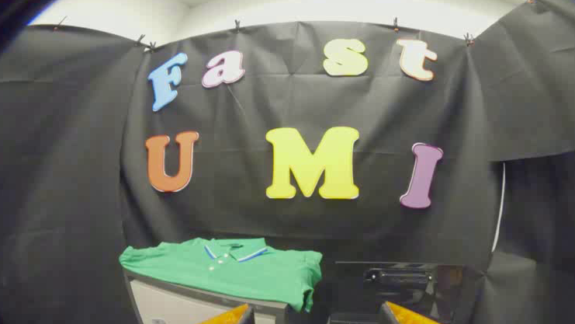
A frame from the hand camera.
Is it the case that the surface at (479, 260) is closer to the camera than the pale cabinet seen at (181, 316)? Reply YES or NO.
NO
What depth would a depth sensor at the camera report for the surface at (375, 221)? Report lengths in cm. Answer in a sentence.
The z-distance from the camera to the surface at (375, 221) is 91.7 cm.
In this picture, how far from the camera is the folded green polo shirt seen at (228, 270)? Report lengths in cm. Answer in a sentence.
The distance between the lens and the folded green polo shirt seen at (228, 270) is 46.3 cm.
Compute the depth of the surface at (352, 50) in camera coordinates. Report lengths in cm. Answer in a sentence.
The surface at (352, 50) is at a depth of 104.2 cm.
How far off is the surface at (145, 245) from whoever took this picture? Report lengths in cm. Answer in a sentence.
Along the camera's viewing axis, the surface at (145, 245) is 116.9 cm out.
i need the depth for the surface at (272, 166)
Report lengths in cm. Answer in a sentence.
The surface at (272, 166) has a depth from the camera of 105.7 cm.
How far into the scene is the surface at (275, 146), counting from the camera? Report lengths in cm. Answer in a sentence.
From where the picture was taken, the surface at (275, 146) is about 106.3 cm away.
